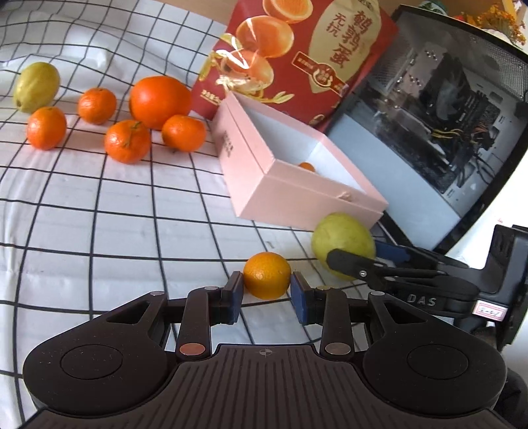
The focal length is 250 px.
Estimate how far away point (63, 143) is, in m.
0.17
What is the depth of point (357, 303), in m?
0.09
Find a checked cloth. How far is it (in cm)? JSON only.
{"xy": [99, 214], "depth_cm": 14.8}
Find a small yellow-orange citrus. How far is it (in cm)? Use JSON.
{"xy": [267, 275], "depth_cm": 13.9}
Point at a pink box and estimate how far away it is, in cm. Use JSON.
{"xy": [264, 195], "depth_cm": 21.9}
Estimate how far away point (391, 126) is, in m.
0.42
